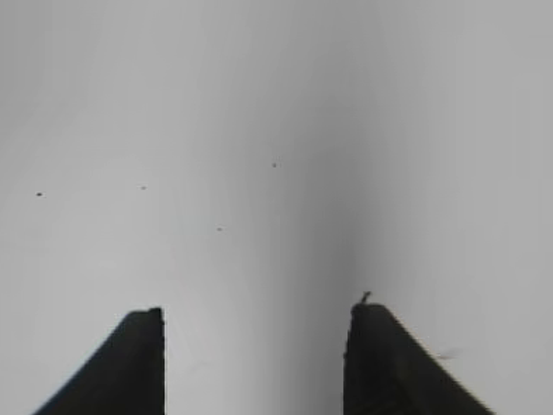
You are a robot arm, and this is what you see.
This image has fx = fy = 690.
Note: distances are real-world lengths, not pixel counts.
Question: I want to know how far the point at column 135, row 238 is from the point at column 294, row 86.
Answer: 123 millimetres

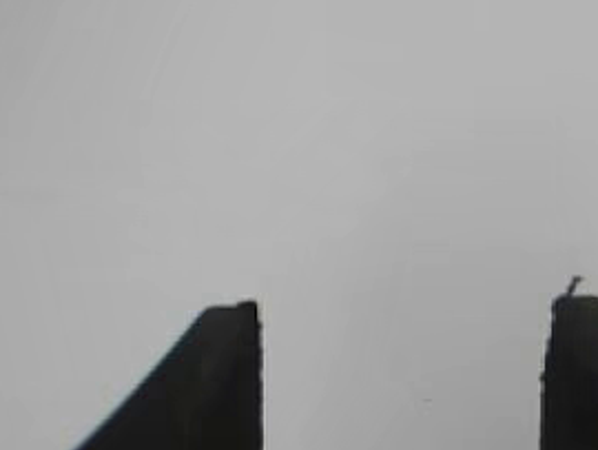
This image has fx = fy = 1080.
Question: I want to know how far the point at column 227, row 227 is from the point at column 218, row 36.
Answer: 80 millimetres

